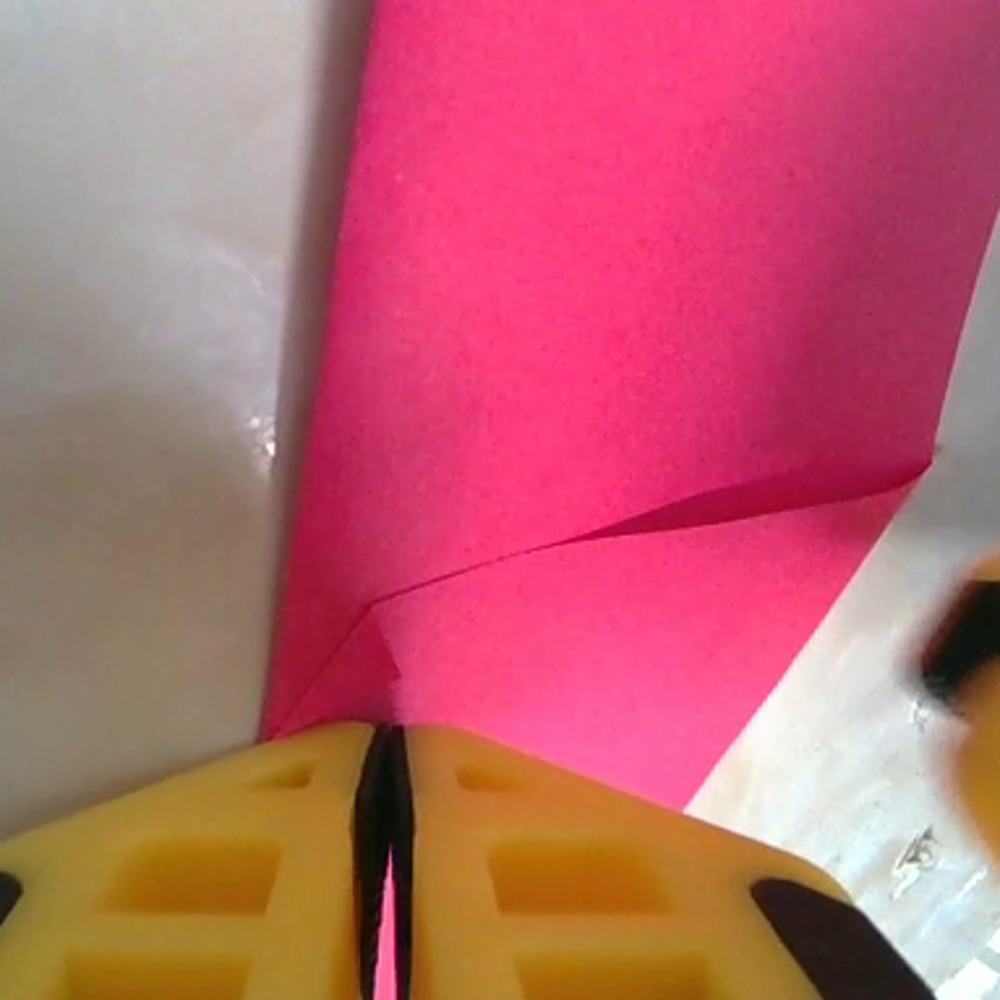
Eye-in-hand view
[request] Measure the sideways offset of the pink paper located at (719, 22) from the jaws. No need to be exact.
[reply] 0.03 m right
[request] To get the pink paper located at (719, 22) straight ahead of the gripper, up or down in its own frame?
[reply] up
